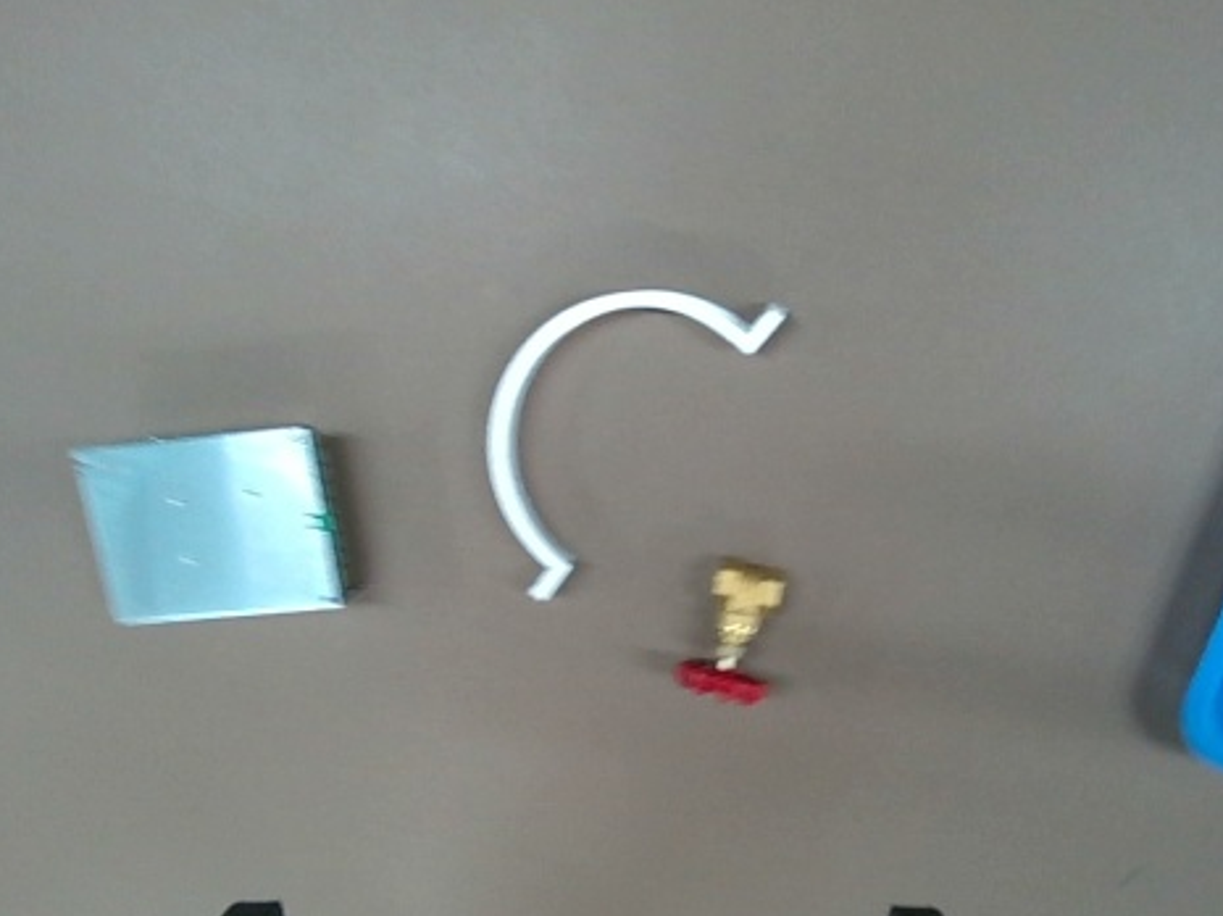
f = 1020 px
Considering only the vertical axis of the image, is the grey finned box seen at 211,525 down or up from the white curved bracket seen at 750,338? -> Down.
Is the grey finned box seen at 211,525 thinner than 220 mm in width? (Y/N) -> Y.
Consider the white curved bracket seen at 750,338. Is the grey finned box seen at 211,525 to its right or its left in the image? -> Left.
